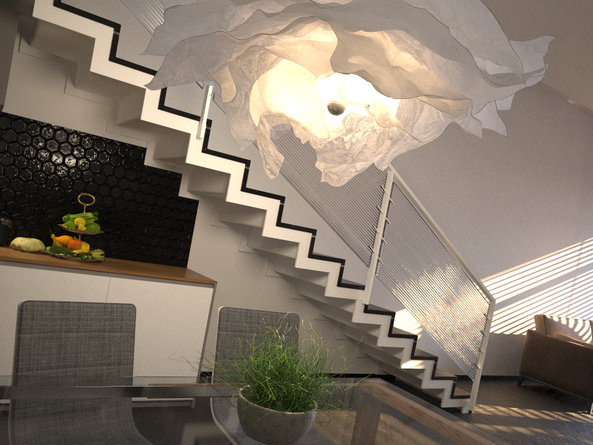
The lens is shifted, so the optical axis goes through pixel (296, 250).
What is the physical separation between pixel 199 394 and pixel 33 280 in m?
1.67

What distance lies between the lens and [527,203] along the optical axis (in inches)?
243

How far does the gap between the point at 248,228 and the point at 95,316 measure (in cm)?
238

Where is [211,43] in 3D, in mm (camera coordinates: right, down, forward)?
(-223, -546, 1350)

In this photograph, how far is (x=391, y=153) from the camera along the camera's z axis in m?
1.56

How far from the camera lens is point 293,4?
1.08 metres

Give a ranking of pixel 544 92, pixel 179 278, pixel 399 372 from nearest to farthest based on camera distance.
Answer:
pixel 179 278
pixel 399 372
pixel 544 92

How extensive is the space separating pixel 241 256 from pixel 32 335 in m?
2.57

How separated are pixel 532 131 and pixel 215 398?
565 cm

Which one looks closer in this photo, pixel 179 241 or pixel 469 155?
pixel 179 241

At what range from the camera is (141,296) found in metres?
3.22

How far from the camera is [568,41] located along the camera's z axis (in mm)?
4526

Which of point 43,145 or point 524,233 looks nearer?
point 43,145

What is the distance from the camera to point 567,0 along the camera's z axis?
3875 mm

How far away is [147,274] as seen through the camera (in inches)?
127

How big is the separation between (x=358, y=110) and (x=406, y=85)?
358 millimetres

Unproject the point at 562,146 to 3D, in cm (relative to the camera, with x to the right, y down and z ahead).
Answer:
(333, -130, 641)

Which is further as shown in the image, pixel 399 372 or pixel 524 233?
pixel 524 233

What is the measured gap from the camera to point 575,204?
6732 millimetres

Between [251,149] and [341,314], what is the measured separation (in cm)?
160

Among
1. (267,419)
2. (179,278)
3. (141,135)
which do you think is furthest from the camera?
(141,135)

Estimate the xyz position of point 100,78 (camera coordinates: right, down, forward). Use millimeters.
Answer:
(-1142, -1003, 2988)

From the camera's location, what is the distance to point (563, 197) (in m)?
6.56
